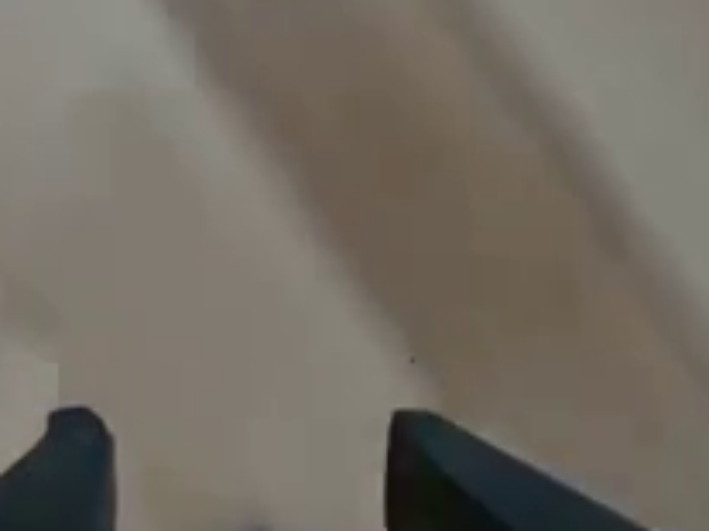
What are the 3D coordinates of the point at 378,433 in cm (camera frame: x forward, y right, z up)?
(19.2, 0.3, -2.9)

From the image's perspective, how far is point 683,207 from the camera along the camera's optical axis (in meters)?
0.188

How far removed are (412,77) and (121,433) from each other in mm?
78

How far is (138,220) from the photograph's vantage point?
18.7cm

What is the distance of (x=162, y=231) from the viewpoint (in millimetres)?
187

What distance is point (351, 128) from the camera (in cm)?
18.6

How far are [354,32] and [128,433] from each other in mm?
78

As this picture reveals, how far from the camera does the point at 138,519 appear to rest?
0.634 feet

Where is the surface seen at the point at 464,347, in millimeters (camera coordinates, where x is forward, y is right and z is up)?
(190, 17, -14)

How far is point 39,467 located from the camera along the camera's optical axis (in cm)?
8.7

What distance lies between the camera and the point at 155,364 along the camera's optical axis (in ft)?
0.623

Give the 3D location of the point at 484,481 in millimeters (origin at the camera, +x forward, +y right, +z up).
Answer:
(91, 10, -17)

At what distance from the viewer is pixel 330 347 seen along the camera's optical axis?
19.0 cm

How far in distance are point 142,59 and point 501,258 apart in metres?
0.068

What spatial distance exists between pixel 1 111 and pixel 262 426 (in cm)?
7.0

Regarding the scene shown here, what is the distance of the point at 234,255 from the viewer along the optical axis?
0.616ft

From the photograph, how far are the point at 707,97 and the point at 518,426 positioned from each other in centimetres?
6.0

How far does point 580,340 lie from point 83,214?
0.085m
